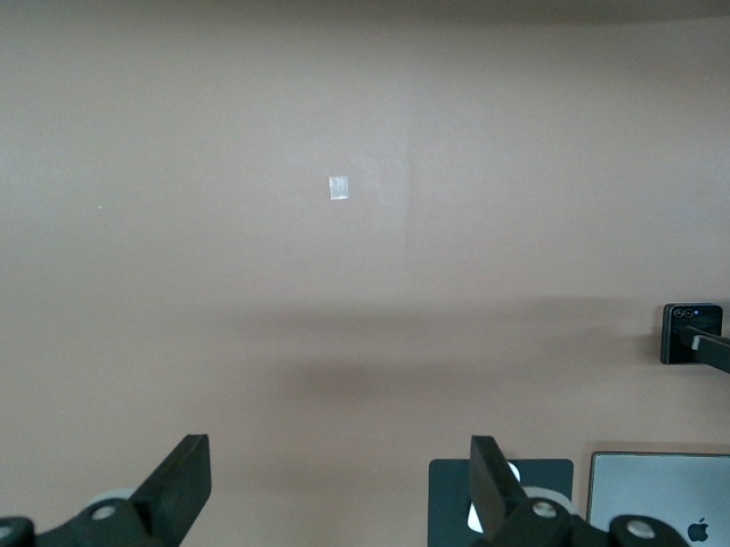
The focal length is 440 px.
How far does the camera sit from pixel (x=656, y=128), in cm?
57.2
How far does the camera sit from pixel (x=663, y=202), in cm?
58.3
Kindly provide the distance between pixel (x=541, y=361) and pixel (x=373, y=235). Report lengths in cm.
29.1
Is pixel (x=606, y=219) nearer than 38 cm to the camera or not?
no
